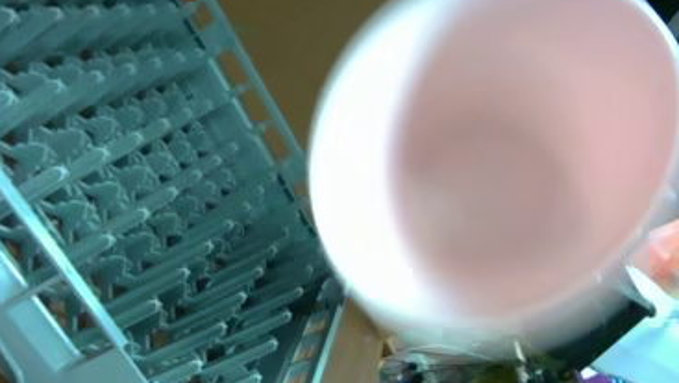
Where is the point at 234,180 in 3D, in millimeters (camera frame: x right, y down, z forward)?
(-124, -12, 716)

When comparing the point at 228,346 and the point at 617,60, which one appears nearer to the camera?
the point at 617,60

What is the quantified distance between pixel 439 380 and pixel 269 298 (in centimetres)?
232.3

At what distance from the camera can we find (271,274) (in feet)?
2.178

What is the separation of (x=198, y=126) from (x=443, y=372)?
2354 millimetres

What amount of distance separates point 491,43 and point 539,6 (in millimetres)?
13

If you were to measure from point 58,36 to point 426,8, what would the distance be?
0.461 meters

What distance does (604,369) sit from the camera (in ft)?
1.125

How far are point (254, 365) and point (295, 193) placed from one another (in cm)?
27.4

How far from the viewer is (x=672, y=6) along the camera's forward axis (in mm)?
212

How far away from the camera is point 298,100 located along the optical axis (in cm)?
92.9

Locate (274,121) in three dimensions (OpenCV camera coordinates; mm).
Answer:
(-80, -86, 764)

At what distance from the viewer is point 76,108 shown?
537 millimetres

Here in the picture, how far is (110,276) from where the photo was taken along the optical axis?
1.569 ft

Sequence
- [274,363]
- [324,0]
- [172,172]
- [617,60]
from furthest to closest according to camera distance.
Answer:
1. [324,0]
2. [172,172]
3. [274,363]
4. [617,60]

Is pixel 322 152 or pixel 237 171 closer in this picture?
pixel 322 152

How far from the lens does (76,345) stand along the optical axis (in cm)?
35.4

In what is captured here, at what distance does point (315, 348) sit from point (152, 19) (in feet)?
1.291

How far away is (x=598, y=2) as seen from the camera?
124mm

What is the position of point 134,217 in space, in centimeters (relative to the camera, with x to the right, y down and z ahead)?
(-17.3, 2.2, 51.1)

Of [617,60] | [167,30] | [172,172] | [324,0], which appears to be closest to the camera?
[617,60]

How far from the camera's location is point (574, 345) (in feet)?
1.074

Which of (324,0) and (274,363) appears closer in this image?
(274,363)
